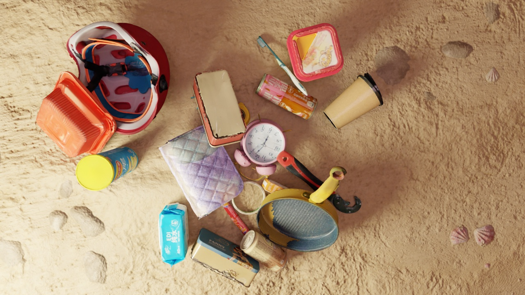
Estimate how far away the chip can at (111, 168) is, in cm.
82.5
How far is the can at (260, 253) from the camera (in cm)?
93.7
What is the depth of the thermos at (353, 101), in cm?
92.4
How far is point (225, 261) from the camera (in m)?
0.896
